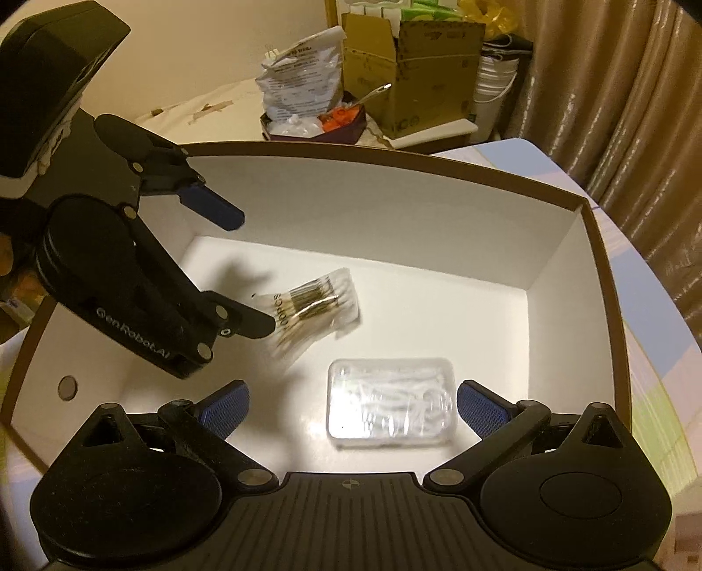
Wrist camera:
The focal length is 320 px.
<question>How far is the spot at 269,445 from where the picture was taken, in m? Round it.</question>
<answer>Around 0.21 metres</answer>
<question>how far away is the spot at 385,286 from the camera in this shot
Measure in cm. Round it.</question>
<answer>Around 27 centimetres</answer>
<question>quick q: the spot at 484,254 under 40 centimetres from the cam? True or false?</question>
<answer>True</answer>
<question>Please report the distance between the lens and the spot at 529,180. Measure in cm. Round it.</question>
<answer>Around 17 centimetres</answer>
